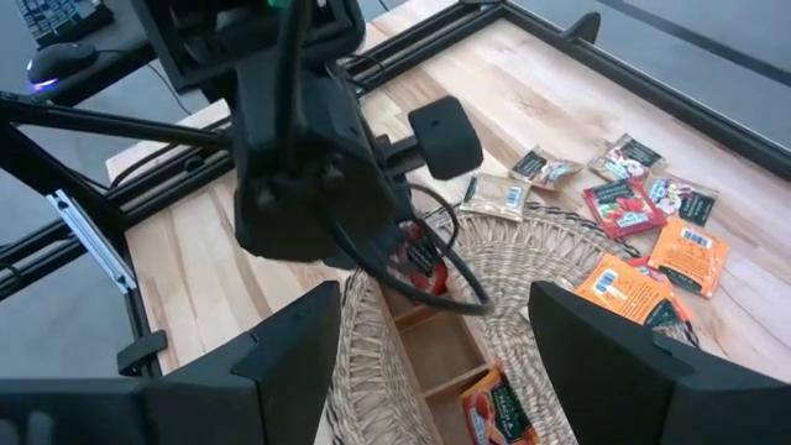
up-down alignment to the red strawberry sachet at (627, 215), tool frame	Down 97 mm
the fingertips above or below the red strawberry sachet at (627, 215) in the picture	Below
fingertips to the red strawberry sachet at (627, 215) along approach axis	342 mm
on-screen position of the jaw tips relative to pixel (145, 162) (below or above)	Below
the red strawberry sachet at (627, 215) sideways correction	Right 256 mm
